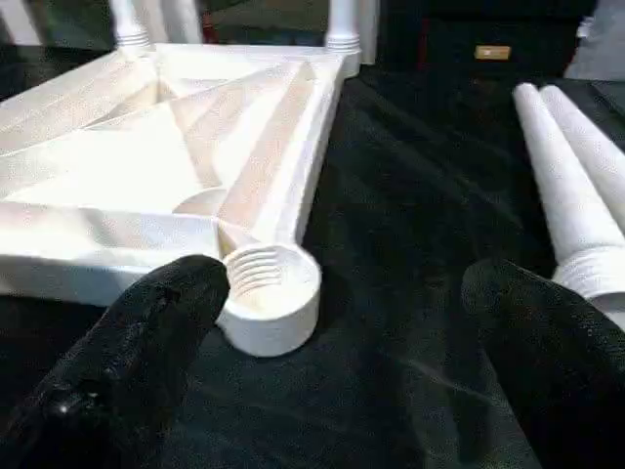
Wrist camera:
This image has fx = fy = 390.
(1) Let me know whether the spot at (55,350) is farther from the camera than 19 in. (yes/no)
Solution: No
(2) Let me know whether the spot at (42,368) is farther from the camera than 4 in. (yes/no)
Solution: Yes
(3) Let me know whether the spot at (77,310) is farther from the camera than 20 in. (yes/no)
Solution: No
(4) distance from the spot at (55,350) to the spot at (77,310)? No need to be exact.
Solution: 3 cm
